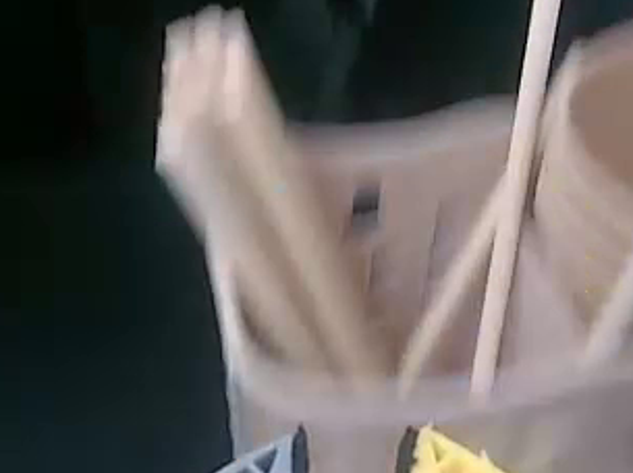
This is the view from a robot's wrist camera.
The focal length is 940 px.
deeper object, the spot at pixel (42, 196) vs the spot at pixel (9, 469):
The spot at pixel (42, 196)
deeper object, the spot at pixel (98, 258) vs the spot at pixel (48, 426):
The spot at pixel (98, 258)
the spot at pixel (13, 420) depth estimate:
0.33 metres
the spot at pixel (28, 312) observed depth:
0.36 metres
